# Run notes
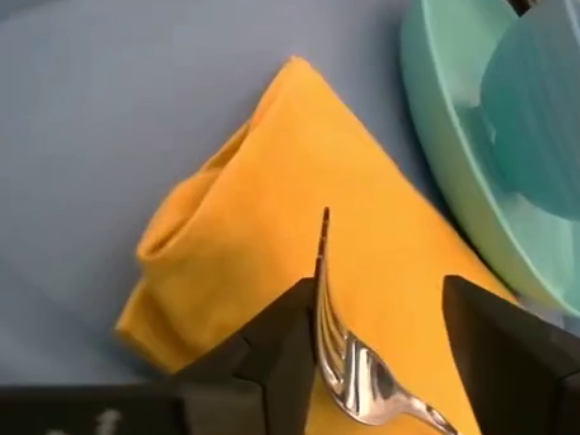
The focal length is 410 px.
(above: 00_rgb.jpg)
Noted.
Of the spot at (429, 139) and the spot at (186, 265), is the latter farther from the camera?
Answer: no
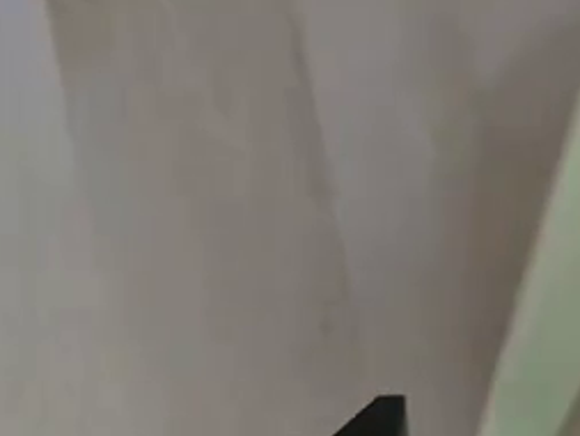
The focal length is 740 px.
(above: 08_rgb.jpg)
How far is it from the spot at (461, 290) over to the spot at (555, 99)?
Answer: 3.1 cm or so.
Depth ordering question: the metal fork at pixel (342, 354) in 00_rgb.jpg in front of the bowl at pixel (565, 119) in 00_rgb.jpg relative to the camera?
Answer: yes
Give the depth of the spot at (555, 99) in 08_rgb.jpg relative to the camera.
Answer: 10.2 cm or so.
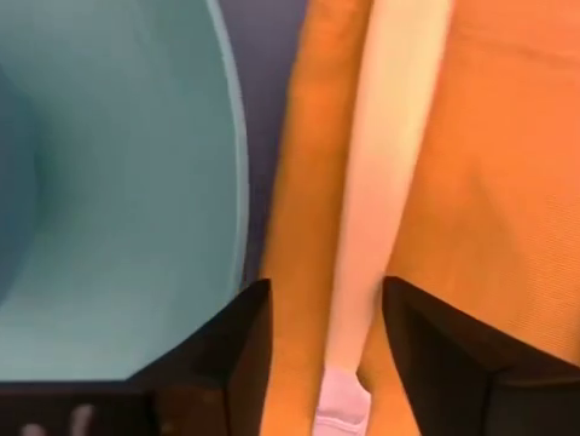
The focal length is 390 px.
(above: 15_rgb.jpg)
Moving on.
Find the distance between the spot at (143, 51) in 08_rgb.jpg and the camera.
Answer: That's 13.1 cm.
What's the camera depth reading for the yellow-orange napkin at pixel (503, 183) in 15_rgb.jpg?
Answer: I'd estimate 10.3 cm.
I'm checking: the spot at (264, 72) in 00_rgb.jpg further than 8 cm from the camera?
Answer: yes
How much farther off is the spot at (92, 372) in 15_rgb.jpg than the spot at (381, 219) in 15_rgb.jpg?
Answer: It's 2.3 cm deeper.
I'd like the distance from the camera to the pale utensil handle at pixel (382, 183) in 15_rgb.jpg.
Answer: Around 10.3 cm.
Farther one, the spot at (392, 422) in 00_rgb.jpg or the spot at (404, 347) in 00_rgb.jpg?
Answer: My answer is the spot at (404, 347) in 00_rgb.jpg.
